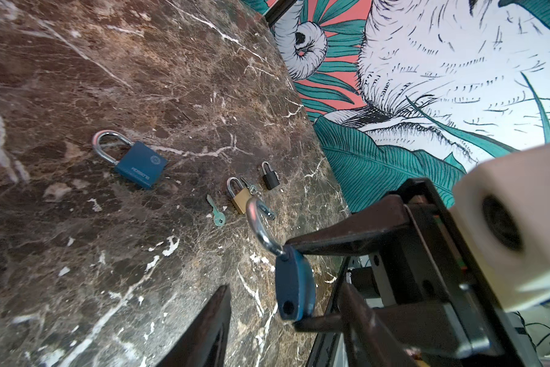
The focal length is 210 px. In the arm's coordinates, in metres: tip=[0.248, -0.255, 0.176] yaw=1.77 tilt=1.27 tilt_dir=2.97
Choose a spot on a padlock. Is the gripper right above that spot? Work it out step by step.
Padlock: at (141, 165)
Spot straight below the gripper: (138, 317)
Gap right in the picture ~ -0.049 m
Gap up in the picture ~ 0.120 m
Picture right, in the arm's axes = (cos(yaw), sin(yaw)) = (cos(1.77), sin(1.77)) = (-0.198, 0.980)
Picture up, in the arm's axes = (-sin(yaw), cos(yaw)) = (-0.980, -0.198)
Move = gap right * picture right + gap up * picture up = -0.049 * (-0.198, 0.980) + 0.120 * (-0.980, -0.198) = (-0.108, -0.072) m
New position = tip + move = (0.248, -0.255) + (-0.108, -0.072) = (0.140, -0.327) m
Length of the move = sqrt((-0.108)**2 + (-0.072)**2) = 0.130 m
Lined up (within 0.02 m)? 0.130 >= 0.02, so no
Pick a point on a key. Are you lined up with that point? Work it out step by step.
Key: at (216, 211)
Spot straight below the gripper: (138, 317)
Gap right in the picture ~ 0.052 m
Gap up in the picture ~ 0.115 m
Picture right, in the arm's axes = (cos(yaw), sin(yaw)) = (cos(1.77), sin(1.77)) = (-0.198, 0.980)
Picture up, in the arm's axes = (-sin(yaw), cos(yaw)) = (-0.980, -0.198)
Move = gap right * picture right + gap up * picture up = 0.052 * (-0.198, 0.980) + 0.115 * (-0.980, -0.198) = (-0.123, 0.028) m
New position = tip + move = (0.248, -0.255) + (-0.123, 0.028) = (0.125, -0.227) m
Length of the move = sqrt((-0.123)**2 + 0.028**2) = 0.126 m
Lined up (within 0.02 m)? 0.126 >= 0.02, so no
